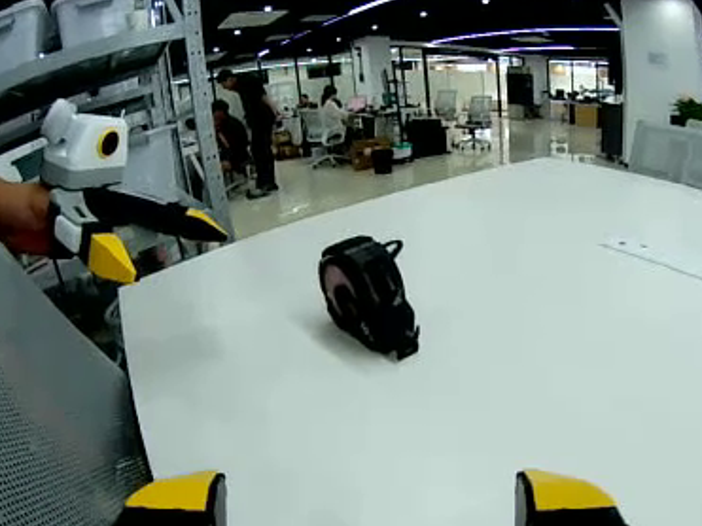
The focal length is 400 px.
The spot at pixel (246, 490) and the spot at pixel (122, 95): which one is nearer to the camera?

the spot at pixel (246, 490)

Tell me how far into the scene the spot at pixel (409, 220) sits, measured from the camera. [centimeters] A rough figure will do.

64 cm

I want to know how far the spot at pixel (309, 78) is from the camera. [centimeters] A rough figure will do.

552 cm

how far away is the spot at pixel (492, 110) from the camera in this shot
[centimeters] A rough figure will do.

525 cm

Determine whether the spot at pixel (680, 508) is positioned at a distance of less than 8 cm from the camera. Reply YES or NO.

NO

